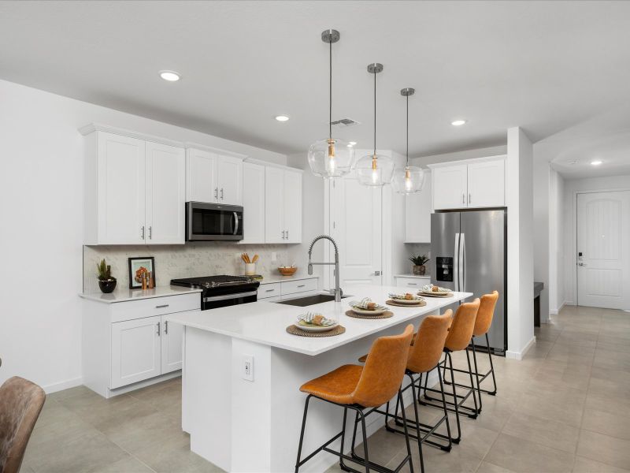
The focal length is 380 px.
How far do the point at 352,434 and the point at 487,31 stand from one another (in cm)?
268

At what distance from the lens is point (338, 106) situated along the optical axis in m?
3.68

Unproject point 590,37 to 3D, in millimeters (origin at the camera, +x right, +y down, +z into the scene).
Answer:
(1736, -1254, 2420)

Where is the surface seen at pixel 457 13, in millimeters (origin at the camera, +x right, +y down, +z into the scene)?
(805, -1258, 2162)

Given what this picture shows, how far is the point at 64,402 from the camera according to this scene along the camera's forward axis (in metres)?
3.16

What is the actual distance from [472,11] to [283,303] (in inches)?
93.2

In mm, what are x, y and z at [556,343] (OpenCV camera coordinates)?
(3200, 1415, 5086)

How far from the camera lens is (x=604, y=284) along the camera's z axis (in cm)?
759

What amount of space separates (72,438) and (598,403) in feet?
13.3

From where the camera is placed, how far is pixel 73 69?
2.90m

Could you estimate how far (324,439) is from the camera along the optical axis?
228cm

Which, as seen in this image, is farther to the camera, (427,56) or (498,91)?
(498,91)

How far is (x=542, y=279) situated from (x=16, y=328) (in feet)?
23.7

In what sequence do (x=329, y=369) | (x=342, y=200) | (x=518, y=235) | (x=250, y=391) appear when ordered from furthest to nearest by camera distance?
1. (x=342, y=200)
2. (x=518, y=235)
3. (x=329, y=369)
4. (x=250, y=391)

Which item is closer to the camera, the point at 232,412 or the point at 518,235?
the point at 232,412

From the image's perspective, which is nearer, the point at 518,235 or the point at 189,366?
the point at 189,366

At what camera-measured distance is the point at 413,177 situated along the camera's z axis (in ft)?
10.8

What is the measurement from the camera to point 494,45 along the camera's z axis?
252 cm

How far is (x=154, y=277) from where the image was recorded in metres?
4.07

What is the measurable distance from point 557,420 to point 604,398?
799 millimetres

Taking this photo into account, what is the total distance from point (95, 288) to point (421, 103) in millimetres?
3556

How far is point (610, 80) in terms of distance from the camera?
10.0 ft

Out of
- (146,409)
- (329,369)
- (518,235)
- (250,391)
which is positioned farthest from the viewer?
(518,235)
